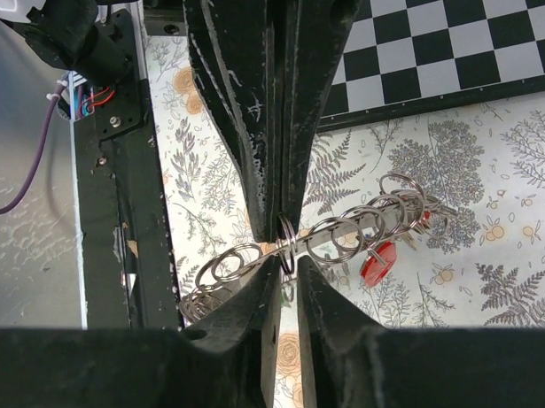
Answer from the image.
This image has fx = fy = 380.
### If the camera panned left, would the chessboard @ (439,55)'s distance from the centre of the view grow?
A: yes B: no
A

### If you covered the half of the photo that does show the part of the floral cloth @ (541,161), which half would stay visible, right or left?
A: left B: right
A

